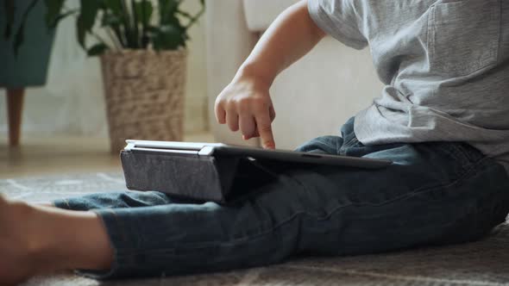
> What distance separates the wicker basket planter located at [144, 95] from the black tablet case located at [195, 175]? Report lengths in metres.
1.639 meters
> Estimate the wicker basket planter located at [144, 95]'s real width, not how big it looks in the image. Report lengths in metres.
0.217 meters
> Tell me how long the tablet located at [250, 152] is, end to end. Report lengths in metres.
0.270 meters
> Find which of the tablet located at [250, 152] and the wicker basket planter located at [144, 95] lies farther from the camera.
The wicker basket planter
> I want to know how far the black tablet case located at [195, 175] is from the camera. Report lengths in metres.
1.182 meters
